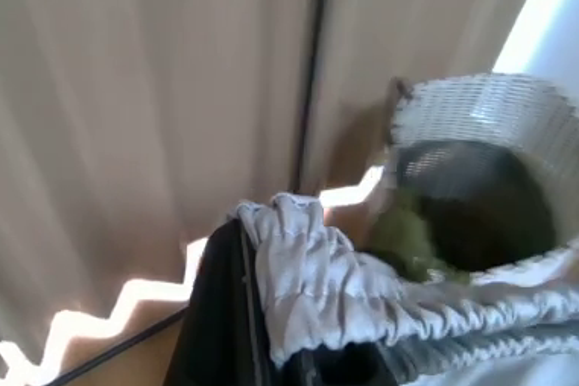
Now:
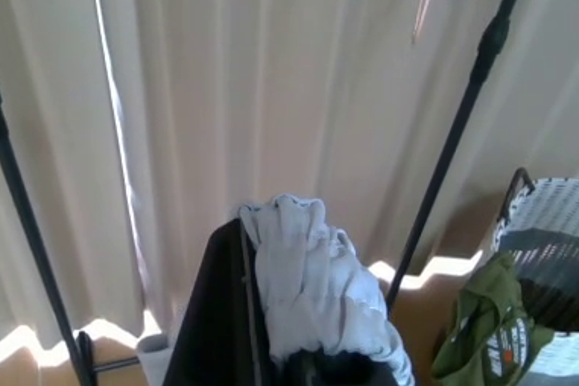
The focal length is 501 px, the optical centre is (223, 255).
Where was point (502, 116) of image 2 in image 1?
[359, 18]
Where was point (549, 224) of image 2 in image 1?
[433, 132]
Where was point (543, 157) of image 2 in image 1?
[412, 58]
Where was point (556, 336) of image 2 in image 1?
[474, 278]
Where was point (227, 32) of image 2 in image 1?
out of view
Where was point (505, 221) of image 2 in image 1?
[388, 140]
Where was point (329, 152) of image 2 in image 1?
[166, 106]
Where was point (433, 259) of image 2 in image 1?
[322, 193]
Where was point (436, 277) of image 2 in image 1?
[331, 213]
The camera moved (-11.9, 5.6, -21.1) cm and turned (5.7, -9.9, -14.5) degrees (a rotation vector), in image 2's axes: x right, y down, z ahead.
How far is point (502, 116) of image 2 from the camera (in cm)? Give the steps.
Match in image 1: (359, 18)
Lens distortion: small
Corrected for the turn = (359, 18) rotated by (-5.7, 9.9, 14.5) degrees = (502, 115)
Disparity in y = 115 - 116 = -1 px, too small to triangulate
Depth ≈ 108.9 cm
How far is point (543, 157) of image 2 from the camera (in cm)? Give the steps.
Match in image 1: (412, 58)
Lens distortion: small
Corrected for the turn = (412, 58) rotated by (-5.7, 9.9, 14.5) degrees = (552, 165)
Disparity in x = 552 - 543 = 9 px, too small to triangulate
Depth ≈ 122.1 cm
